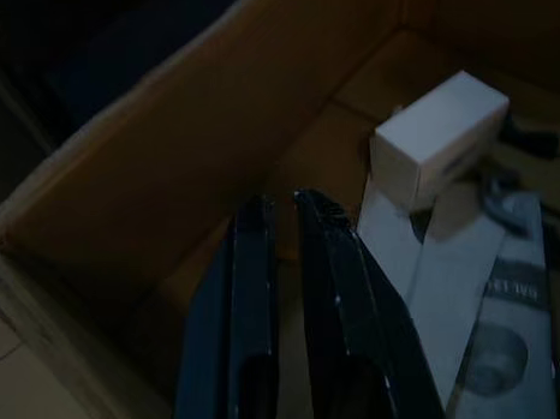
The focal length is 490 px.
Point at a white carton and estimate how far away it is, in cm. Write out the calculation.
Location: (440, 136)
Edges: (380, 189), (487, 85)
Span in the image = √((487 - 380)² + (189 - 85)²) = 149 px
True span ≈ 11.2 cm
Depth = focal length · true span / span in the image = 490 · 11.2 / 149 = 36.8 cm
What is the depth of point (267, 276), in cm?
7.7
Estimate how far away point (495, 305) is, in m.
0.324
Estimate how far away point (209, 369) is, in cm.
6.6
